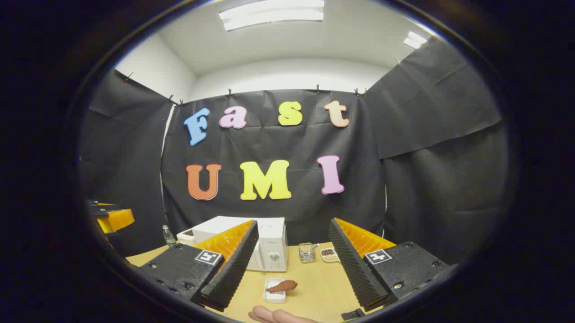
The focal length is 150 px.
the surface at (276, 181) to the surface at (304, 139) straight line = 16 inches
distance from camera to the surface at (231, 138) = 42 inches
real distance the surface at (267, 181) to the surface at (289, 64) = 79 inches
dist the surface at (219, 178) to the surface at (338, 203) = 35 inches
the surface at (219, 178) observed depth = 39 inches
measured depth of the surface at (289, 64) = 68 inches
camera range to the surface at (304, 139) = 42 inches
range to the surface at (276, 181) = 39 inches
